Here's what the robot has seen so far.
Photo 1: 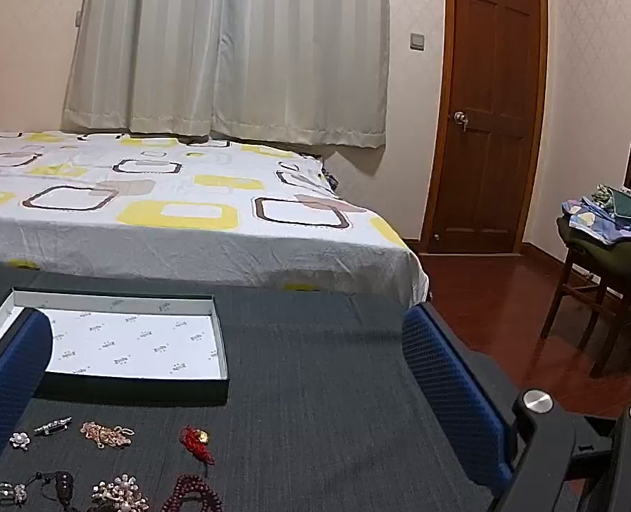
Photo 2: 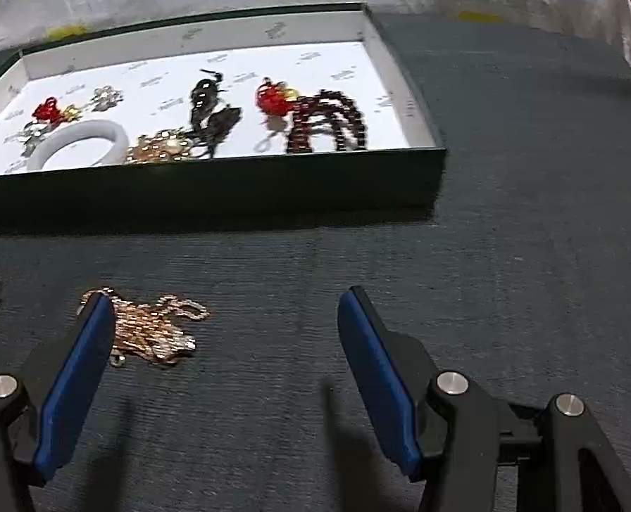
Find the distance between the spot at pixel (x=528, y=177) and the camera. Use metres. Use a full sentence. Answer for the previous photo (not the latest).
The spot at pixel (x=528, y=177) sits 2.61 metres from the camera.

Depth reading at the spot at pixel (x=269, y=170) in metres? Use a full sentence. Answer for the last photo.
The distance between the lens and the spot at pixel (x=269, y=170) is 0.18 metres.

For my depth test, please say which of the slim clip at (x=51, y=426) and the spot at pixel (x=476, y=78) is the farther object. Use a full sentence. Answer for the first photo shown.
For the slim clip at (x=51, y=426) versus the spot at pixel (x=476, y=78), the deeper object is the spot at pixel (x=476, y=78).

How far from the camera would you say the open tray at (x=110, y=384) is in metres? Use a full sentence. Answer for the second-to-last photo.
The distance from the camera to the open tray at (x=110, y=384) is 0.43 metres.

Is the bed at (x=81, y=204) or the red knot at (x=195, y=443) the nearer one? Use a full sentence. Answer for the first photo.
Comparing the bed at (x=81, y=204) and the red knot at (x=195, y=443), the smaller distance from the camera belongs to the red knot.

